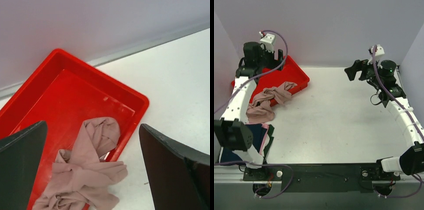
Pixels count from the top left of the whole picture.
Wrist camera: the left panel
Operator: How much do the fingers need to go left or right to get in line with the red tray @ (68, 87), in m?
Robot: left: 0.086 m
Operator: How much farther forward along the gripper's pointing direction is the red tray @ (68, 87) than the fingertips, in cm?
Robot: approximately 28.0 cm
